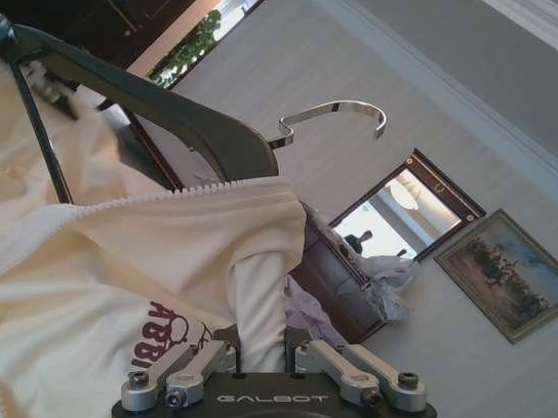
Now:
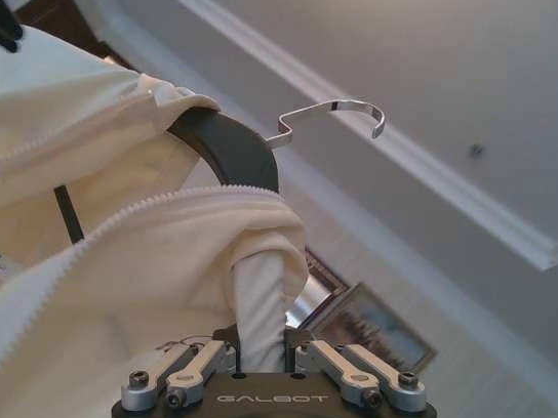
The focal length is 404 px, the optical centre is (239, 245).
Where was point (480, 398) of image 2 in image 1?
out of view
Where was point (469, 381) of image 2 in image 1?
out of view
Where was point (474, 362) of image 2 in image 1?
out of view
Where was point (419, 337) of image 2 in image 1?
out of view
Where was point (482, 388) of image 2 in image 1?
out of view
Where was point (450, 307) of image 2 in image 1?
out of view
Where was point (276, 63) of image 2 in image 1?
out of view
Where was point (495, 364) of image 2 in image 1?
out of view
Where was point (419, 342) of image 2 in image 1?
out of view
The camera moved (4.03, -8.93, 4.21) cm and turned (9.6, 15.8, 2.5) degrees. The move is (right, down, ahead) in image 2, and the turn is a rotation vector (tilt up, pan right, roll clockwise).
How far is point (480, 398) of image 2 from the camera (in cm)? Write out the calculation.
In image 1: out of view, so can't triangulate
Estimated depth ≈ 240.5 cm
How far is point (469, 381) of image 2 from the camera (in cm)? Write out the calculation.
In image 1: out of view, so can't triangulate
Estimated depth ≈ 244.3 cm
